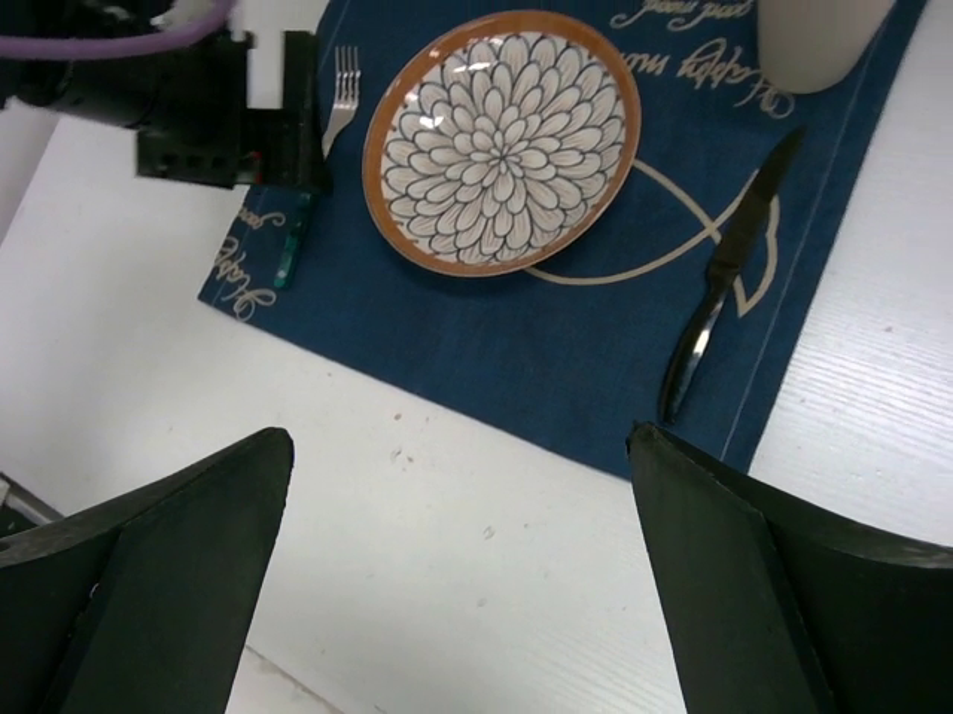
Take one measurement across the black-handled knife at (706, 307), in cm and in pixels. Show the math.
Real size ≈ 20.1 cm
Edges: (659, 411), (786, 136)
Size in the image = √((786 - 659)² + (411 - 136)²) = 303 px
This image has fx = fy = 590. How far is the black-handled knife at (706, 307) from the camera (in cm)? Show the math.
Depth = focal length · real size / size in the image = 590 · 20.1 / 303 = 39.1 cm
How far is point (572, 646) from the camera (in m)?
0.37
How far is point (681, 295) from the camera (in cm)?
38.6
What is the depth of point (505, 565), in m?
0.39
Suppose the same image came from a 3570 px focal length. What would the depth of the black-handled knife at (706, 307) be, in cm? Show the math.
Depth = focal length · real size / size in the image = 3570 · 20.1 / 303 = 236.8 cm
